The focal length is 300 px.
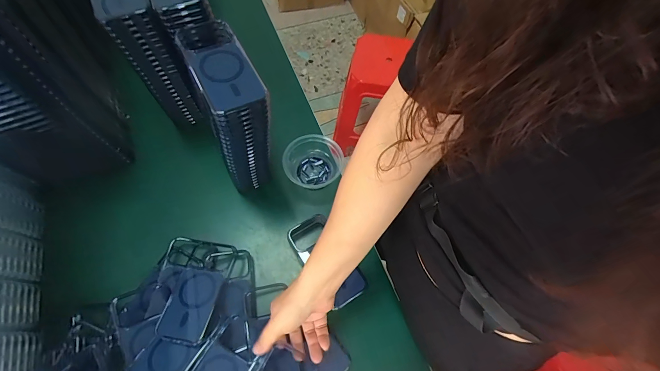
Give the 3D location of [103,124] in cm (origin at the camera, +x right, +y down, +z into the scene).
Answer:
(-41.6, -11.2, 56.0)

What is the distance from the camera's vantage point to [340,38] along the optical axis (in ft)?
6.321

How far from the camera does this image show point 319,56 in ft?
5.974

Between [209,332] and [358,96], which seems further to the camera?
[358,96]

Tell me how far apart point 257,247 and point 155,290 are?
0.171 metres

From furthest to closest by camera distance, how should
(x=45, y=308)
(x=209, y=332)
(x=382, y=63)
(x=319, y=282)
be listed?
(x=382, y=63), (x=45, y=308), (x=209, y=332), (x=319, y=282)

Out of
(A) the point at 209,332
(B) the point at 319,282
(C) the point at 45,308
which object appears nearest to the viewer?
(B) the point at 319,282

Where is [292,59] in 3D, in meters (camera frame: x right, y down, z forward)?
(-0.218, -0.740, 1.785)

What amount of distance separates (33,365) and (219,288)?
0.901 feet

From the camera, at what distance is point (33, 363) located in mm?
441

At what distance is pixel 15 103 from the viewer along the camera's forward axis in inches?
17.21

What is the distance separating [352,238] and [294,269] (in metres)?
0.219

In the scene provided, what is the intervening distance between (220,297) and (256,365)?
114 millimetres

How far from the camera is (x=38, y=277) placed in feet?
1.669

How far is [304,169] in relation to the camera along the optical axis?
0.623 meters

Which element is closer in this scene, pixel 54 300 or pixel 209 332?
pixel 209 332

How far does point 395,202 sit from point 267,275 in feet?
0.938

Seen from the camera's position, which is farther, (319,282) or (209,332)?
(209,332)

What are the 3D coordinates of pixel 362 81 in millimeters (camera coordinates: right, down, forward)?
(124, -402, 1171)

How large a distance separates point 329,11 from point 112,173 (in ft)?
6.301

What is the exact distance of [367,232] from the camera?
33.8cm

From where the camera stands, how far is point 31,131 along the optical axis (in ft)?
1.571

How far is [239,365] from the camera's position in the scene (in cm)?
42.6
